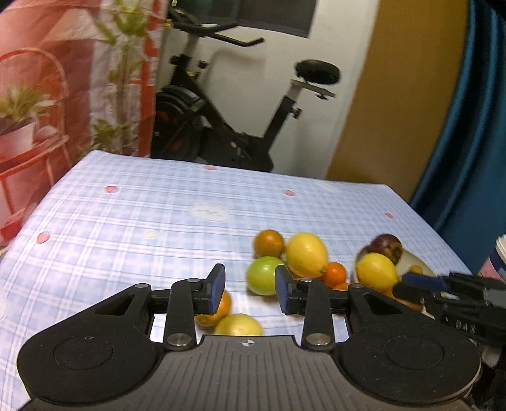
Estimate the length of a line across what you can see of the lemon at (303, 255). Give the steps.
Physical span ≈ 5.2 cm
Edges: (285, 255), (327, 255)
Span in pixels = 327 - 285 = 42 px
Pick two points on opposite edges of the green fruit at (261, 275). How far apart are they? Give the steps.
Physical span ≈ 4.2 cm
Edges: (257, 294), (267, 256)
Span in pixels = √((267 - 257)² + (294 - 256)²) = 39 px
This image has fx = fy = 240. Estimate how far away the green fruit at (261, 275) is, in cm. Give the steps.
Depth = focal length × physical span / span in pixels = 240 × 4.2 / 39 = 25.8 cm
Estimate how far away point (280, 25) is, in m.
1.007
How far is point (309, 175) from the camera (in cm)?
134.3
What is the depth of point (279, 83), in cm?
111.4
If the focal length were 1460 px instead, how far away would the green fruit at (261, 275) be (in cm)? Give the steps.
Depth = focal length × physical span / span in pixels = 1460 × 4.2 / 39 = 157.2 cm
